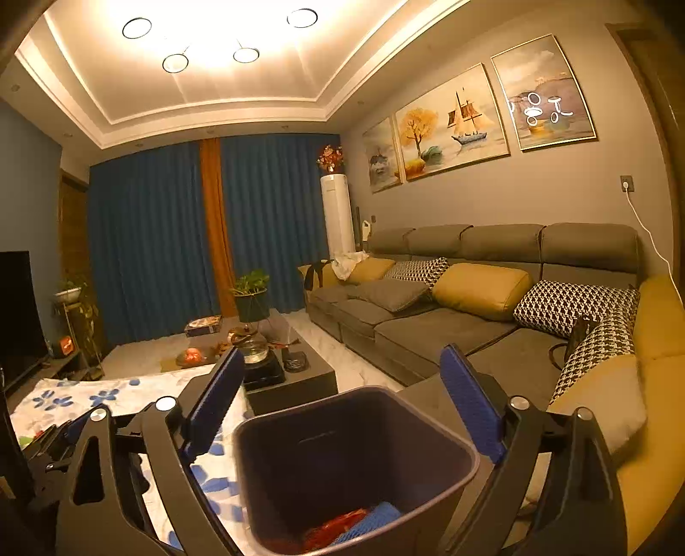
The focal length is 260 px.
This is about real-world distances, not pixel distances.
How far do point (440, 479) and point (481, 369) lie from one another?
738mm

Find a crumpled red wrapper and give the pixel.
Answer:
(338, 528)

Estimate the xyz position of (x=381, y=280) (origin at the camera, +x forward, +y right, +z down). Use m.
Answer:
(2.105, 0.327, 0.008)

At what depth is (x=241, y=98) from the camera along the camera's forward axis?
2.375m

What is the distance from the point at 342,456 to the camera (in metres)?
0.359

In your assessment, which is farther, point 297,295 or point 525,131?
point 297,295

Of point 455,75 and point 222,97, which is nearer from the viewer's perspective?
point 455,75

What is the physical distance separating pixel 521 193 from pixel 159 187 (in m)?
3.738

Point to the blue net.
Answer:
[373,520]

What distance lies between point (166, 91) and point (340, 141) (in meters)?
2.537

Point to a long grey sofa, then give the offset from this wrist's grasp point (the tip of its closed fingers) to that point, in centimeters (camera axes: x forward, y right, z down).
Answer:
[450, 317], offset (133.0, 64.6, 18.4)

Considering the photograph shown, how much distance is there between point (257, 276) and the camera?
146.0cm

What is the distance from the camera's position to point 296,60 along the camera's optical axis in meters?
1.886

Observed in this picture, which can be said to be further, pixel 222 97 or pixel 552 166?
pixel 222 97

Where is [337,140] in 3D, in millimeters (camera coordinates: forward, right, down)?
(3527, -40, -2060)

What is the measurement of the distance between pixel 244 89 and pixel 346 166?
1.815 meters

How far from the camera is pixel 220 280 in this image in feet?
10.093

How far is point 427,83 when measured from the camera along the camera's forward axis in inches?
73.00

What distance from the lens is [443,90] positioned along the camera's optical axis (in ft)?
5.648

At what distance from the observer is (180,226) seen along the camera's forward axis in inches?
110.06
